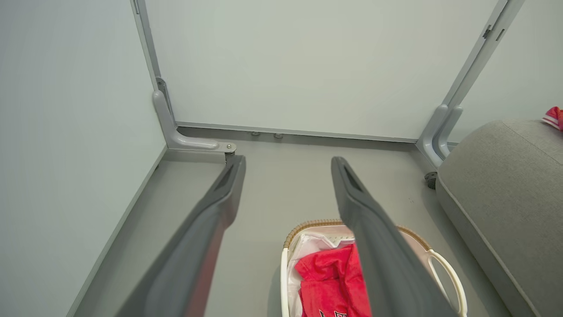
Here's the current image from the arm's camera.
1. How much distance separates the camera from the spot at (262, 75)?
approximately 70.3cm
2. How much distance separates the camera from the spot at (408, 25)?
approximately 60.5cm
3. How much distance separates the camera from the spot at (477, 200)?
approximately 51.8cm
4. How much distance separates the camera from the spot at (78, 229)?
approximately 36.2cm
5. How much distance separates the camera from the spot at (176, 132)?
approximately 70.4cm
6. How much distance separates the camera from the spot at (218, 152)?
approximately 74.1cm
